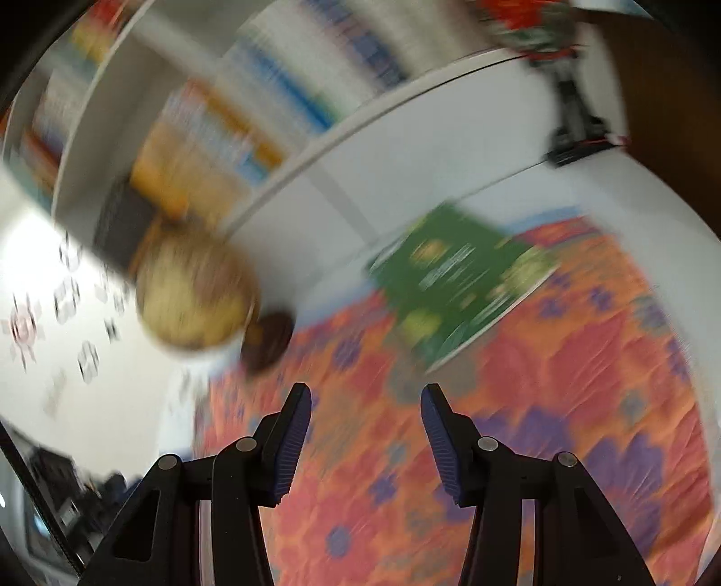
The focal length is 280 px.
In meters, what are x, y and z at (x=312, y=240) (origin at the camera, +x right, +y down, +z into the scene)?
(-0.087, -0.133, 0.445)

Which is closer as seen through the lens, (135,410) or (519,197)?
(519,197)

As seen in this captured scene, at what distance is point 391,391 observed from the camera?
27.2 centimetres

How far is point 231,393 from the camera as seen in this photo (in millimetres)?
439

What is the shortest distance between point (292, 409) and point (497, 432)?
0.564 feet

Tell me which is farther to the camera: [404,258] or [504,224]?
[404,258]

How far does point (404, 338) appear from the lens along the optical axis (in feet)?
0.976

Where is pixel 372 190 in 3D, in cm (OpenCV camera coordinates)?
(1.3, -19.2, 38.1)

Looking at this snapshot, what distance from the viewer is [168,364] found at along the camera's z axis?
145.2 centimetres

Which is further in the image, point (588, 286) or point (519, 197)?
point (519, 197)

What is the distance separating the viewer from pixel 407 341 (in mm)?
293

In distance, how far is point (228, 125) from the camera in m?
0.314

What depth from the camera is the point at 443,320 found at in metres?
0.268

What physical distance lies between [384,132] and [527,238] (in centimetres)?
22.7

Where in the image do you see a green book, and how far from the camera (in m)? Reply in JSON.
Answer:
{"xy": [455, 288], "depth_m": 0.282}

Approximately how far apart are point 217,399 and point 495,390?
471mm

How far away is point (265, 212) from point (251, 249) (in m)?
0.081

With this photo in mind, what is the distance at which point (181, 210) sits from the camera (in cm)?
41.1
